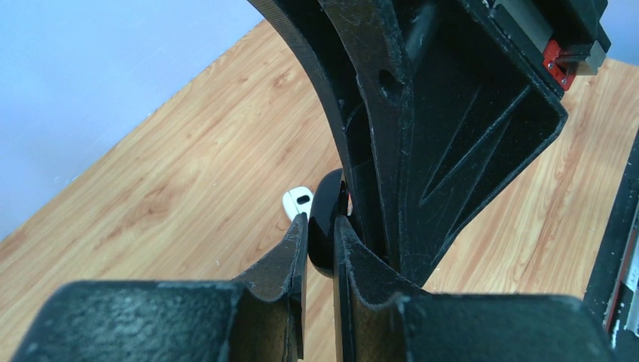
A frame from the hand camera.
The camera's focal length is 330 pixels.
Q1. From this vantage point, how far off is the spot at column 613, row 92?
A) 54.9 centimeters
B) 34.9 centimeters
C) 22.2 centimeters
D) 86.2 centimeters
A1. A

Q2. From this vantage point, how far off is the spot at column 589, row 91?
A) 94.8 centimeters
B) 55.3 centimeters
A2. B

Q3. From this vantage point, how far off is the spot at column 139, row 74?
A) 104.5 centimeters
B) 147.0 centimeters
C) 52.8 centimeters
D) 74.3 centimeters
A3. C

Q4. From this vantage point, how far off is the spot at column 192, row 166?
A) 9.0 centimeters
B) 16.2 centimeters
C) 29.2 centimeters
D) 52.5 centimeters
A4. D

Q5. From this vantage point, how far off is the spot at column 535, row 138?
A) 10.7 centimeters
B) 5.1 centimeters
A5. A

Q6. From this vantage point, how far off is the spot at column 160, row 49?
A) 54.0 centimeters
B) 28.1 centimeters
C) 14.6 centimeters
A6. A

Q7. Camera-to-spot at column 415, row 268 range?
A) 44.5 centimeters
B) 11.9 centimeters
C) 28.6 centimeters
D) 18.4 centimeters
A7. B

